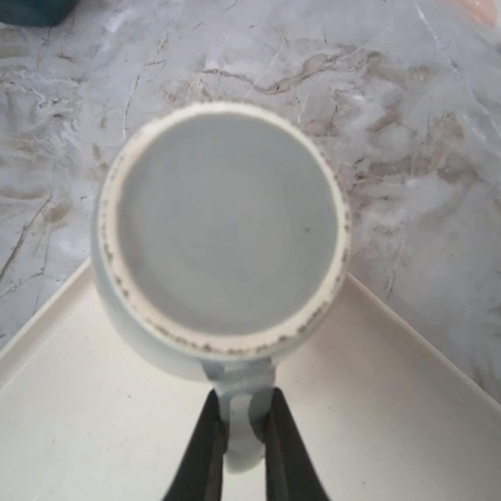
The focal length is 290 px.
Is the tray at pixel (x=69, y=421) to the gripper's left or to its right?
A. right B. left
B
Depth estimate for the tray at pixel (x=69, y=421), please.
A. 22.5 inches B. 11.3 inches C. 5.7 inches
C
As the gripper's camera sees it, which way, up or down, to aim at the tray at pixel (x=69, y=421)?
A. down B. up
A
